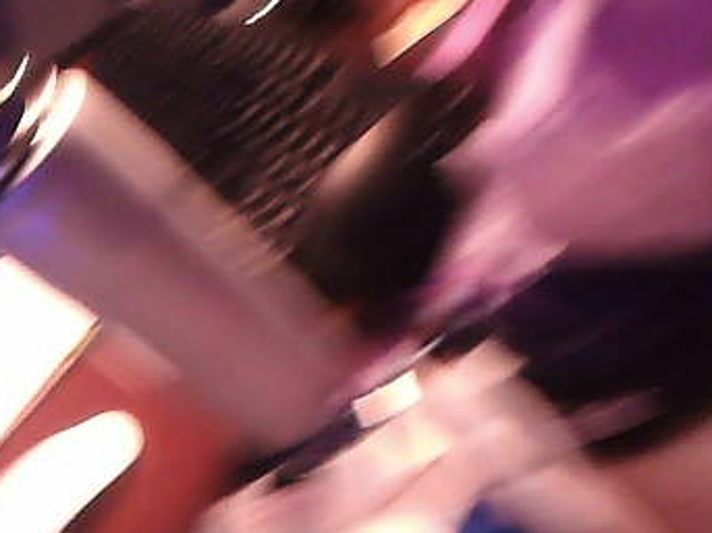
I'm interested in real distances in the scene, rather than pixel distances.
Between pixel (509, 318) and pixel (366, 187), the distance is 4 inches.
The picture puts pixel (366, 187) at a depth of 17 inches.
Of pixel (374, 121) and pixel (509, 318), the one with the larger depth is pixel (374, 121).
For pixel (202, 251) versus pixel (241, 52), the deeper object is pixel (241, 52).
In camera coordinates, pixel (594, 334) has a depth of 14 inches.
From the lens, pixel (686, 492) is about 12 inches away.
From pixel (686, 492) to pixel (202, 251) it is 8 inches.
